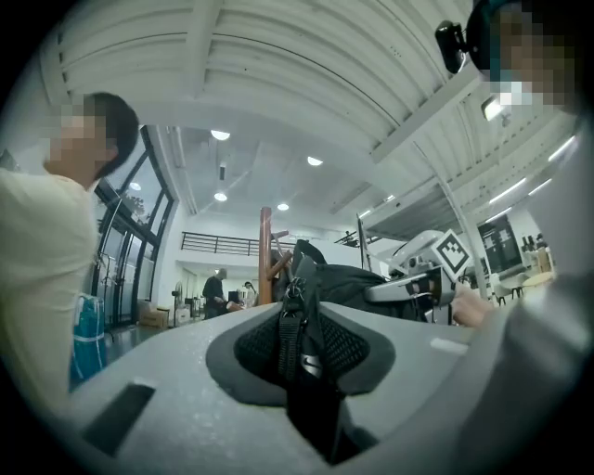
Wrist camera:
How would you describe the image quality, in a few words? Soft and slightly blurry, with dark corners
Determine whether the spot at [190, 235] is positioned at a distance of less than 1000 centimeters from the camera. Answer yes or no. yes
Please tell me the depth of the spot at [329, 193] as seen from the camera. Tell me briefly. That's 604 centimeters.
From where this photo was taken, how far away is the spot at [199, 221]? Tell me briefly. Close to 575 centimeters.
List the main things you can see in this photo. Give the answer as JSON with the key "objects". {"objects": ["people", "black bag with straps", "black and white marker", "ceiling lights", "glass doors", "cardboard box", "brown wooden post", "railing"]}
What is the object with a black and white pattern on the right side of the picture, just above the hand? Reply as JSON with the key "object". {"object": "square black and white marker"}
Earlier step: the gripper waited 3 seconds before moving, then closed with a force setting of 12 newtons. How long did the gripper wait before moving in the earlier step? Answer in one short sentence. The gripper waited 3 seconds.
At what distance from the camera does the point at [266, 252] appear? Tell me briefly. Maybe 34 centimeters.
